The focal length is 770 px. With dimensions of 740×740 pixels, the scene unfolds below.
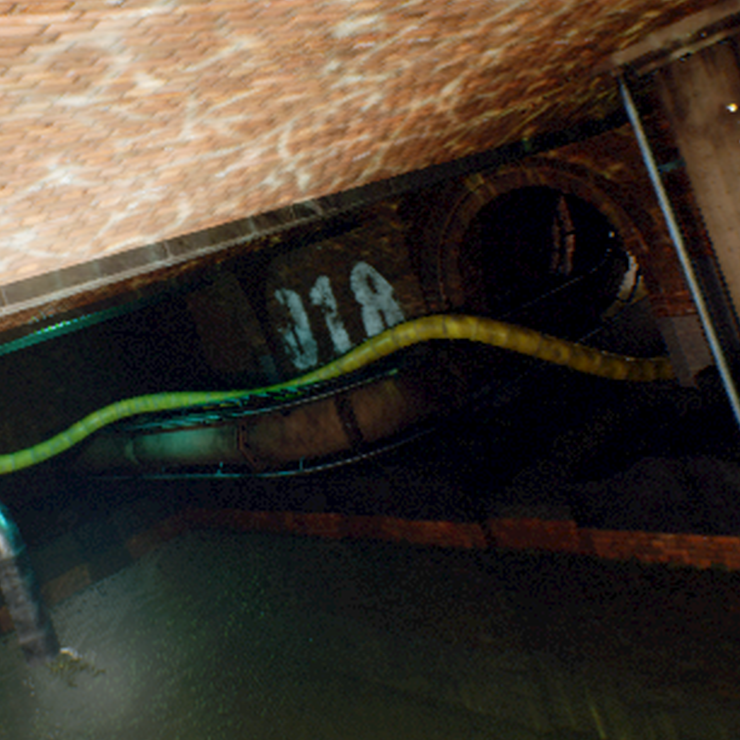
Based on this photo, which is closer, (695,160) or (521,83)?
(521,83)

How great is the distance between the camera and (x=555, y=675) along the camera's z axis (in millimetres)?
13313

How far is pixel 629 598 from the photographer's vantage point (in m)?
11.6

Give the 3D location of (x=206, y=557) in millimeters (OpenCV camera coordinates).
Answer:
(-4219, 4613, 19518)

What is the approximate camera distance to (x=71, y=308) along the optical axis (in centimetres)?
979

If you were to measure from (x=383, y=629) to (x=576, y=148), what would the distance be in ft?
31.3

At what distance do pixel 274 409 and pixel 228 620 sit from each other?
378 inches

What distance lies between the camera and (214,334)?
20081 millimetres

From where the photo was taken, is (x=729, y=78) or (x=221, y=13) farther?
(x=729, y=78)

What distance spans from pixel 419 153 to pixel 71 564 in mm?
13946

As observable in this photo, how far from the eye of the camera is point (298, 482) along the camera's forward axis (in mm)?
15722

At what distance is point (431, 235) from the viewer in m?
14.2

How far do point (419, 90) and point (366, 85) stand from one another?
805mm

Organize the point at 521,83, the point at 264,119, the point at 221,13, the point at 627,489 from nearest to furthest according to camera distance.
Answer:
1. the point at 221,13
2. the point at 264,119
3. the point at 521,83
4. the point at 627,489

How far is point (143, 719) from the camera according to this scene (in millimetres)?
17748

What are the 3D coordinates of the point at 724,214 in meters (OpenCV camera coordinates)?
(2.91, -1.37, 7.07)

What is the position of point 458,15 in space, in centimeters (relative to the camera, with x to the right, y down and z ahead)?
(39, -164, 354)

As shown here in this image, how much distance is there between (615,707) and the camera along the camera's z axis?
12.7 metres

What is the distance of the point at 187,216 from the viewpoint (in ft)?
16.8

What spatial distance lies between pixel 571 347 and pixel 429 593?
16.3ft

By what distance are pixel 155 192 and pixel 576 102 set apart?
5346 mm

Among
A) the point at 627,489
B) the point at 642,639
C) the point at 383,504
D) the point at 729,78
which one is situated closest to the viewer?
the point at 729,78

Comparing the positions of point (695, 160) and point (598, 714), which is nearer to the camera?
point (695, 160)
